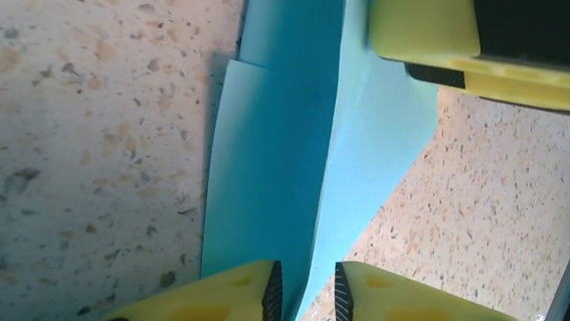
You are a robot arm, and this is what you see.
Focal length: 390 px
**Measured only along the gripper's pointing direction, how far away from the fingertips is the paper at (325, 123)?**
Depth-wise, along the approach, the paper at (325, 123) lies in front of the fingers by 1.4 in.

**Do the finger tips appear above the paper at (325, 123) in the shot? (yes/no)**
No.

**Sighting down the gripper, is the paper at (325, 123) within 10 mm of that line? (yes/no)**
no

